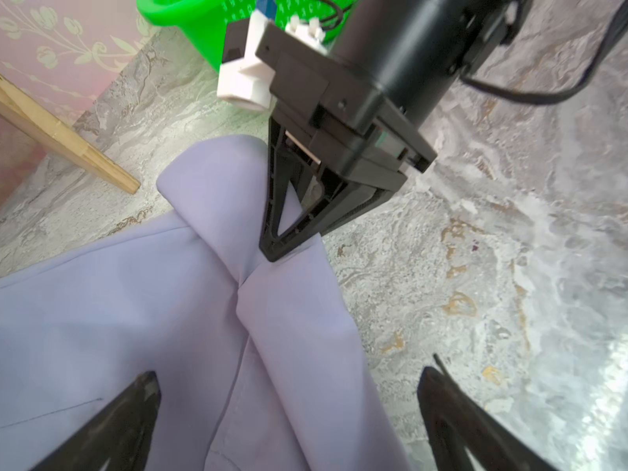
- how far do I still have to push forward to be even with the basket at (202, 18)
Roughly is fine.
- 0.21 m
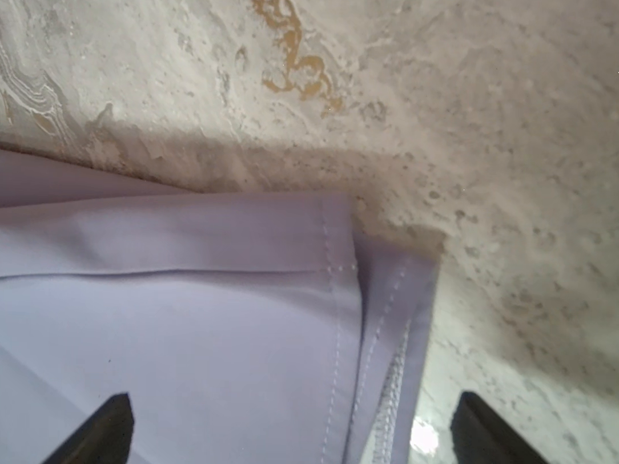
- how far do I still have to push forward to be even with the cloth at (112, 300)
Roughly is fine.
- 0.06 m
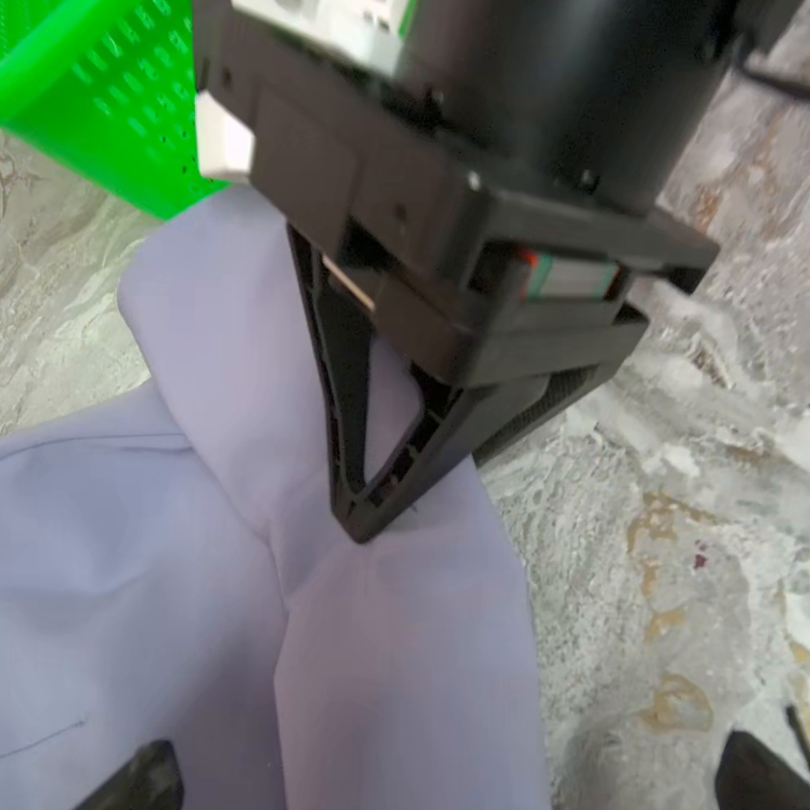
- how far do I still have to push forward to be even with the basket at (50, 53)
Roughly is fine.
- 0.15 m
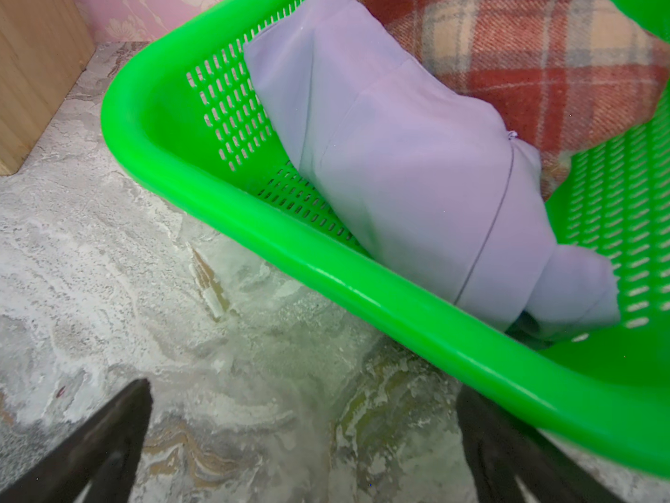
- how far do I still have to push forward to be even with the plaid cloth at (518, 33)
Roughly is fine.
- 0.14 m
